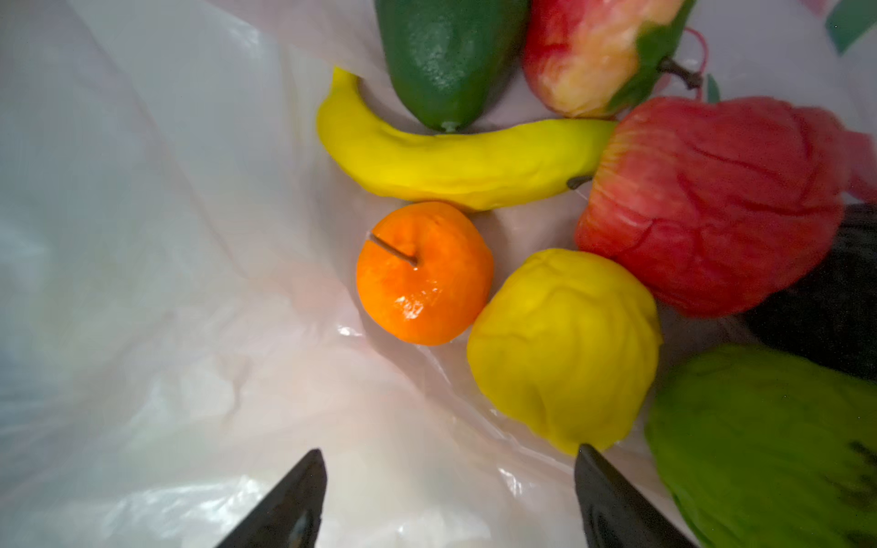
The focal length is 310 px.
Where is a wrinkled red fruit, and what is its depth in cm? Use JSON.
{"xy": [714, 210], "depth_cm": 9.6}
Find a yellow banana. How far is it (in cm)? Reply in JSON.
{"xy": [513, 166], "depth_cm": 13.4}
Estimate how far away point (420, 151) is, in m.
0.144
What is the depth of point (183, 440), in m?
0.197
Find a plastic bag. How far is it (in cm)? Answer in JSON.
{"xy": [196, 356], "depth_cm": 19.9}
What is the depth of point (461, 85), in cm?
13.3
